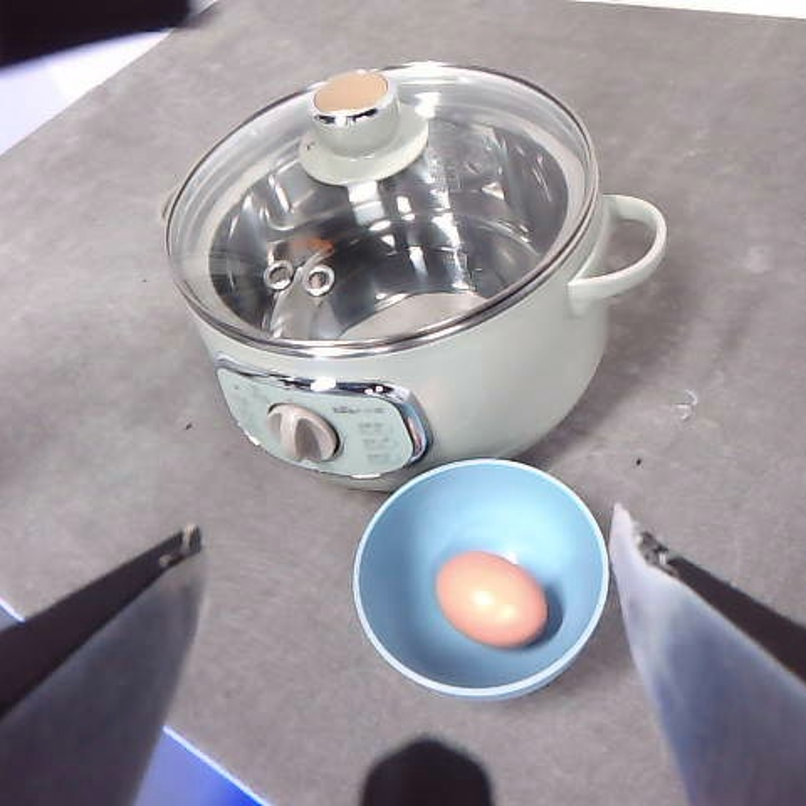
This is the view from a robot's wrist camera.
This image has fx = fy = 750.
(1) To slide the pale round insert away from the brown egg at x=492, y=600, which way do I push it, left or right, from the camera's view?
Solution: Left.
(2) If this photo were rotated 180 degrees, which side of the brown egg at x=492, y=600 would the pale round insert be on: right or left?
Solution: Right.
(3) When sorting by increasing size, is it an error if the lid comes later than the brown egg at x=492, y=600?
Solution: No.
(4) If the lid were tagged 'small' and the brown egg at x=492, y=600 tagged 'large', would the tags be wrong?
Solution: Yes.
